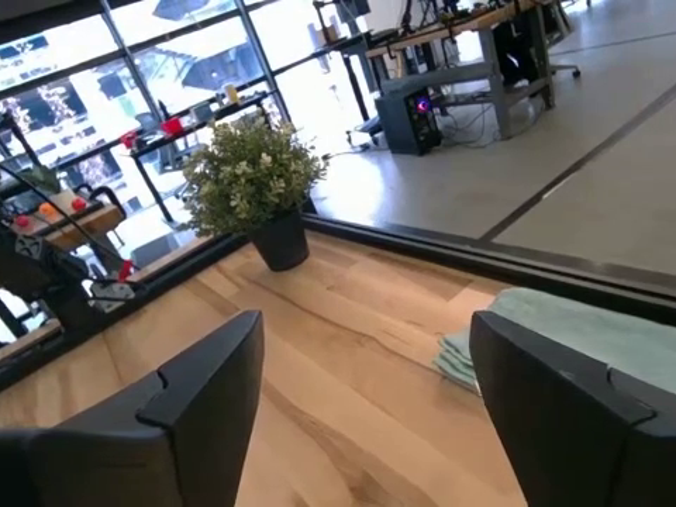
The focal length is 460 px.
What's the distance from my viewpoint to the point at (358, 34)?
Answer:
315 centimetres
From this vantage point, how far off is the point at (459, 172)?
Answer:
268 centimetres
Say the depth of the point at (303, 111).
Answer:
363 centimetres
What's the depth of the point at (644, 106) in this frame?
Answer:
260 centimetres
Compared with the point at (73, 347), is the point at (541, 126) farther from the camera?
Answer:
yes
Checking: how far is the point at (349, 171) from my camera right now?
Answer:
336 centimetres
